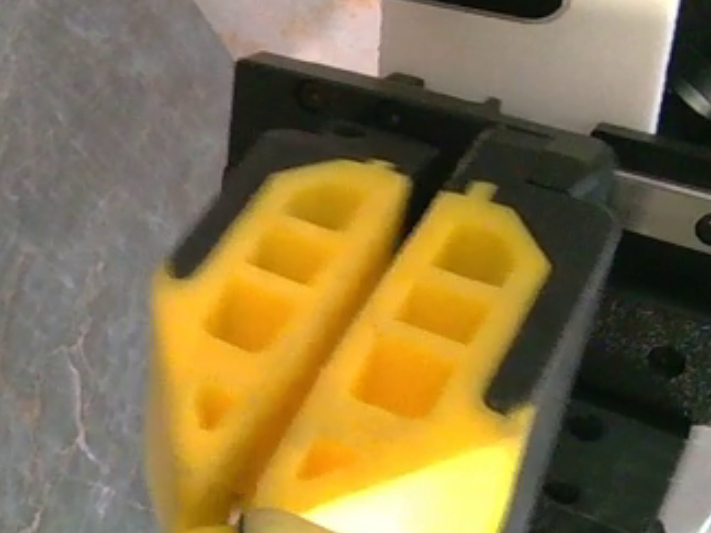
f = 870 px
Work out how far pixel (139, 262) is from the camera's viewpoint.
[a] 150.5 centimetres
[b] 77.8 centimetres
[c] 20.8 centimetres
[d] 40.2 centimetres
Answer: d
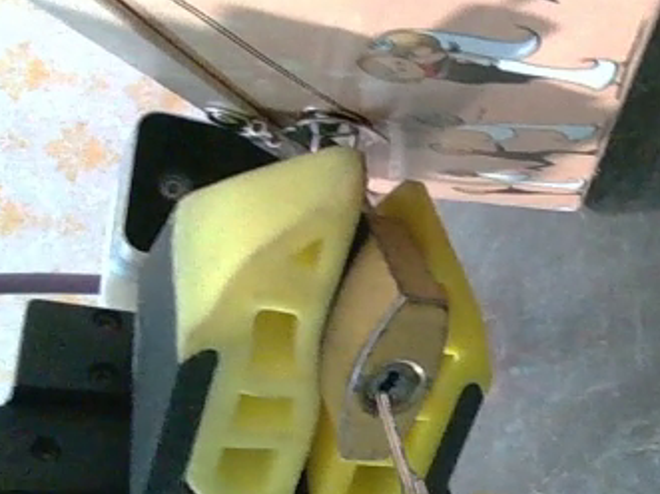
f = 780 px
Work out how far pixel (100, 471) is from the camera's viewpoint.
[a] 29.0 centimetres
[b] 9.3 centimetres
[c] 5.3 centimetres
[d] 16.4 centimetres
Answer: d
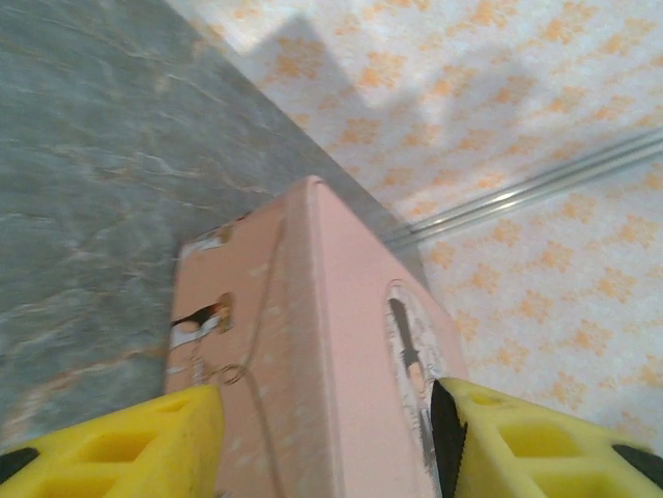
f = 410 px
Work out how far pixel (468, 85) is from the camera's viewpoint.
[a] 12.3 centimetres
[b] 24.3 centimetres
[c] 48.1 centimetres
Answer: c
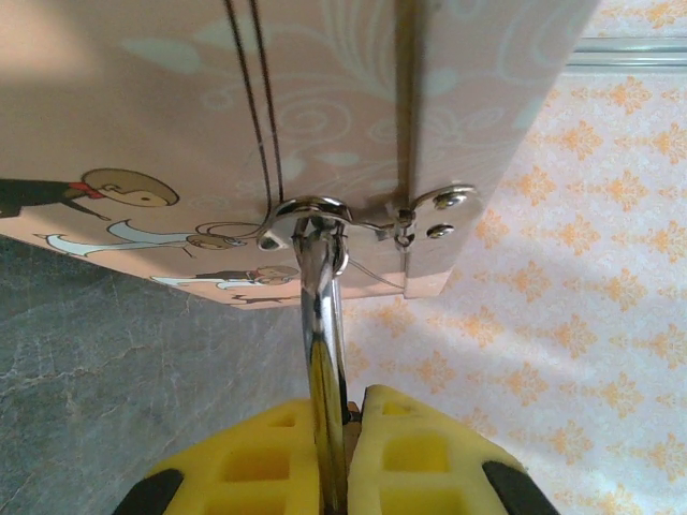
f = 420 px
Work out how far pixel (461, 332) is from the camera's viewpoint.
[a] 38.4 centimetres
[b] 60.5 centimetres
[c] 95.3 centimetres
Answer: b
